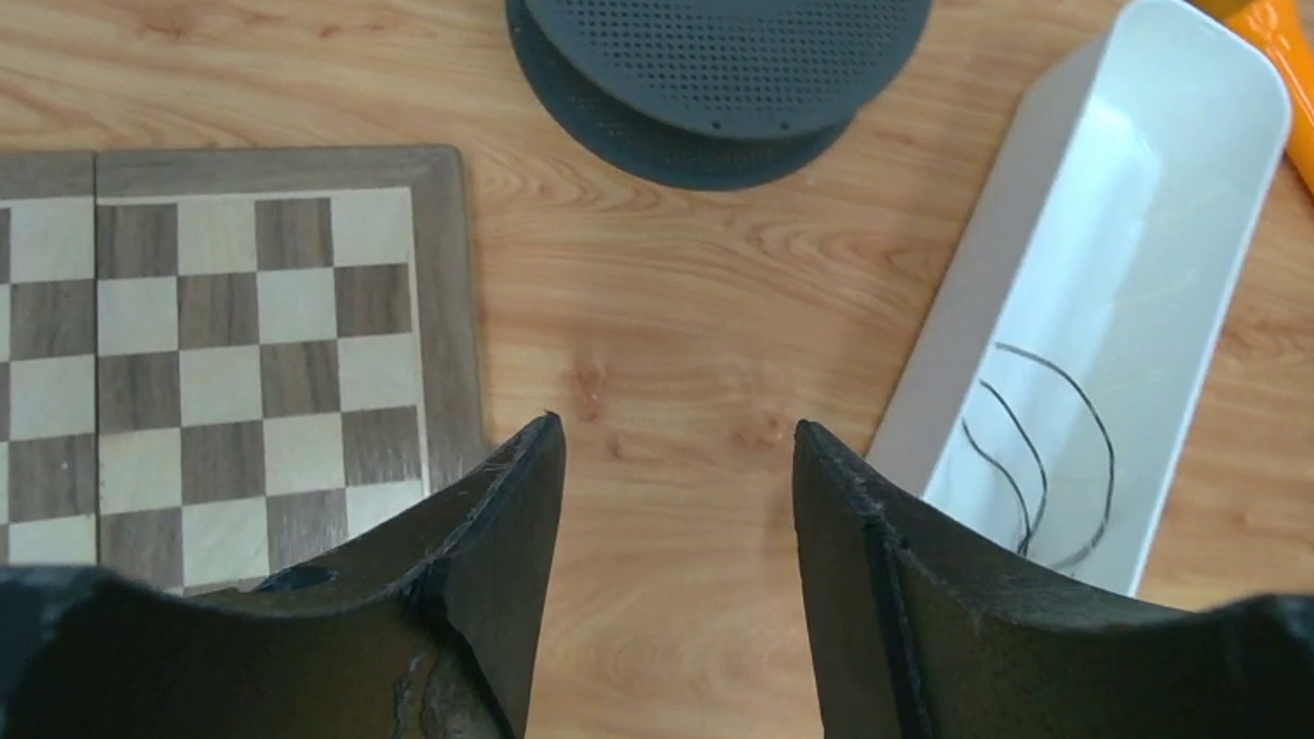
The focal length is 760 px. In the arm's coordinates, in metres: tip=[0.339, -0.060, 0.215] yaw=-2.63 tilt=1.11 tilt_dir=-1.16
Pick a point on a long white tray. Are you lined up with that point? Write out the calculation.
Long white tray: at (1013, 271)
Going straight down, the gripper lands at: (586, 475)
Gap right in the image ≈ 0.171 m
Gap up in the image ≈ 0.085 m
Image right, in the arm's axes = (cos(yaw), sin(yaw)) = (cos(-2.63), sin(-2.63)) = (-0.872, -0.490)
Image up, in the arm's axes = (-sin(yaw), cos(yaw)) = (0.490, -0.872)
Move = gap right × image right + gap up × image up = 0.171 × (-0.872, -0.490) + 0.085 × (0.490, -0.872) = (-0.107, -0.158) m
New position = tip + move = (0.339, -0.060) + (-0.107, -0.158) = (0.232, -0.218) m
Length of the move = √((-0.107)² + (-0.158)²) = 0.191 m
Lined up (within 0.02 m)? 0.191 ≥ 0.02, so no
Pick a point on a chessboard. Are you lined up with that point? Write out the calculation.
Chessboard: at (194, 342)
Going straight down, the gripper lands at: (586, 475)
Gap right in the image ≈ -0.161 m
Gap up in the image ≈ 0.048 m
Image right, in the arm's axes = (cos(yaw), sin(yaw)) = (cos(-2.63), sin(-2.63)) = (-0.872, -0.490)
Image up, in the arm's axes = (-sin(yaw), cos(yaw)) = (0.490, -0.872)
Move = gap right × image right + gap up × image up = -0.161 × (-0.872, -0.490) + 0.048 × (0.490, -0.872) = (0.164, 0.037) m
New position = tip + move = (0.339, -0.060) + (0.164, 0.037) = (0.503, -0.023) m
Length of the move = √(0.164² + 0.037²) = 0.168 m
Lined up (within 0.02 m)? 0.168 ≥ 0.02, so no
